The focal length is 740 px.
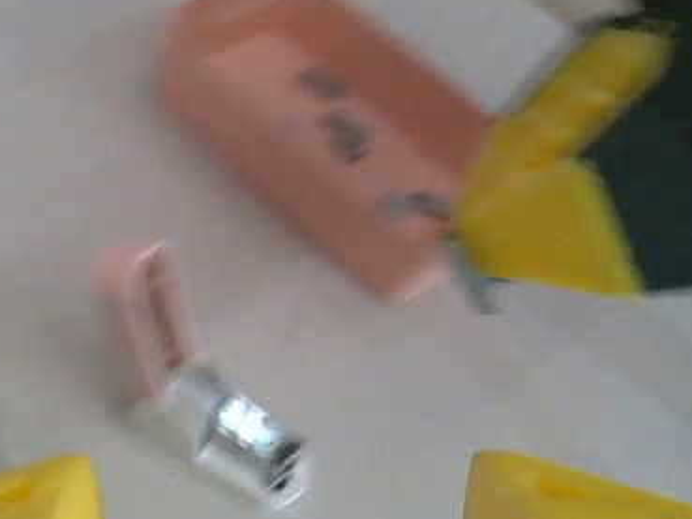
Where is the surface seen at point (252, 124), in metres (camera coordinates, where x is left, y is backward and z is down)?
(0.042, -0.322, -0.060)

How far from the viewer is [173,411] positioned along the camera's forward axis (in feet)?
0.794

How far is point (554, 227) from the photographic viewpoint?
16.2 cm

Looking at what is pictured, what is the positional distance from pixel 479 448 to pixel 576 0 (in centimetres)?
53.3

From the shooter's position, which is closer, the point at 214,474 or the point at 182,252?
the point at 214,474

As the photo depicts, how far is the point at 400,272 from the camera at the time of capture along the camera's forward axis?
328 mm

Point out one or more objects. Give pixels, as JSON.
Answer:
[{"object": "pink tray", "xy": [233, 77]}]

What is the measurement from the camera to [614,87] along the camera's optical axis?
16.3cm

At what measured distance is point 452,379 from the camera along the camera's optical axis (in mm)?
339

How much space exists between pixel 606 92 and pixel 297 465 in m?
0.165

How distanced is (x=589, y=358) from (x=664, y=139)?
0.260m

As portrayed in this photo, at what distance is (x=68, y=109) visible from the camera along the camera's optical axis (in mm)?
326

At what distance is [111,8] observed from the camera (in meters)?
0.385

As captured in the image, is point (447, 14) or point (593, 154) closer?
point (593, 154)

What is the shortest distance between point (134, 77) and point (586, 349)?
0.889 feet

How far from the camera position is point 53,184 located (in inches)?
11.68

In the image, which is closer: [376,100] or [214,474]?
[214,474]

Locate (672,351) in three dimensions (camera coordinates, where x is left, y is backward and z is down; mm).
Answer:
(-181, -435, 51)
